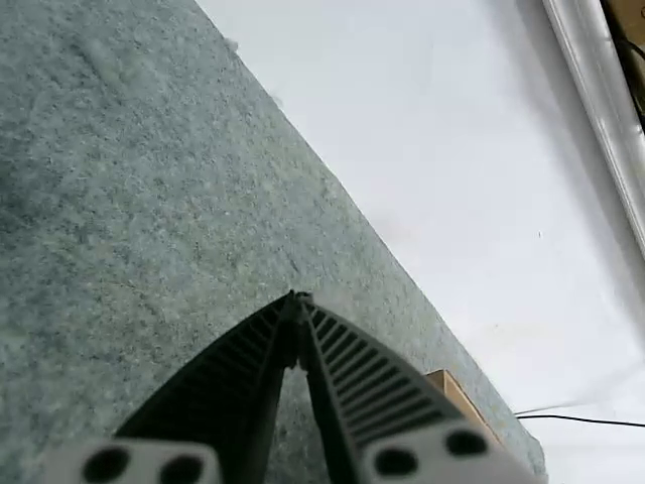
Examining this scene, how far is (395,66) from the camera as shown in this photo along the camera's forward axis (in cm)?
41.8

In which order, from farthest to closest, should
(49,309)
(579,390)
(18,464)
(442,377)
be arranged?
(579,390), (442,377), (49,309), (18,464)

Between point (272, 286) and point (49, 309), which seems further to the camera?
point (272, 286)

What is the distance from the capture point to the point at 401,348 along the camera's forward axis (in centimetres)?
45.0

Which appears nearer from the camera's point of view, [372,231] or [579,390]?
[372,231]

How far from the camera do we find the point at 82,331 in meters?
0.189

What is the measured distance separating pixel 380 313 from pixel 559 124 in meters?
0.248

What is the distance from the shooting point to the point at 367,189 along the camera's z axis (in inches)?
19.64

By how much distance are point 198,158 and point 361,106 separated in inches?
7.89

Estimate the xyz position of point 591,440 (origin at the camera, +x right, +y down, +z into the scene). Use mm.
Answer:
(441, 325, 747)

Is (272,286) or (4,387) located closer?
(4,387)

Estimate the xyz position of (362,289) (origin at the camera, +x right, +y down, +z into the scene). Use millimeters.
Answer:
(38, 45, 430)

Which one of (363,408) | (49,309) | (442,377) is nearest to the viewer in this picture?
(363,408)

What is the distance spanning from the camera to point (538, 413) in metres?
0.717

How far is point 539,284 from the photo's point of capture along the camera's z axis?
55.9cm

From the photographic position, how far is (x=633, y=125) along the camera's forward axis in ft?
1.277

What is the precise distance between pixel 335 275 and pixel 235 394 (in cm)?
30.3

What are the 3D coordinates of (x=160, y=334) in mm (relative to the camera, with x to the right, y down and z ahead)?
(-78, 44, 221)

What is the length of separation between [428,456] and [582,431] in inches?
32.23

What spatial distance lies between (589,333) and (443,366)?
22.1 cm

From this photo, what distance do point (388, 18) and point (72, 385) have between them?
36.5cm

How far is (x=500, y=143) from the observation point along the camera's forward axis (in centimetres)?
45.3

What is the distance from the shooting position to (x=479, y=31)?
1.298 ft
